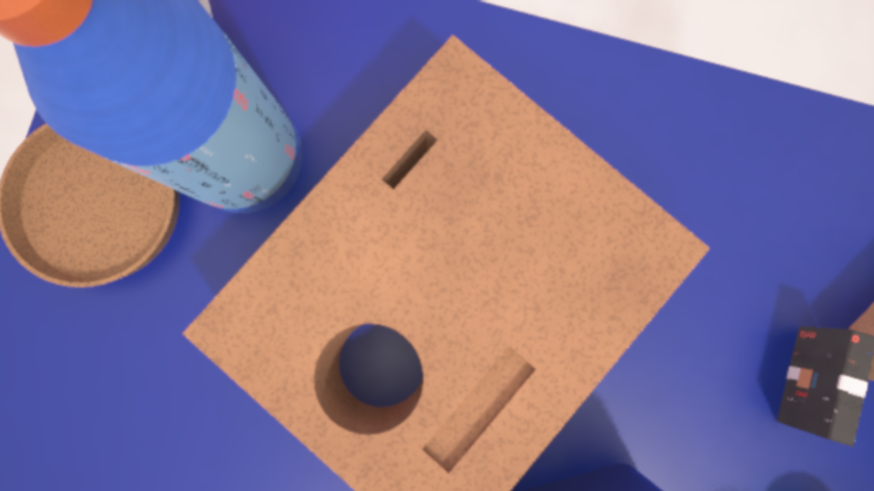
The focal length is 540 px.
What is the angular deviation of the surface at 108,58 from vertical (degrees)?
30°
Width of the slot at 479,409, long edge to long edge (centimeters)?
1.5 cm
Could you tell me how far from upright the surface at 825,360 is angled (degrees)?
0°
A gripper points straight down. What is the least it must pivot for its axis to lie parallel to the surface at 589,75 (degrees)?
90°
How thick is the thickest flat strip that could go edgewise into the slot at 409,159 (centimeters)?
0.7 cm
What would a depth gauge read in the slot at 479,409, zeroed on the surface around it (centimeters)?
0.6 cm
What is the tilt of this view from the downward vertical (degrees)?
6°
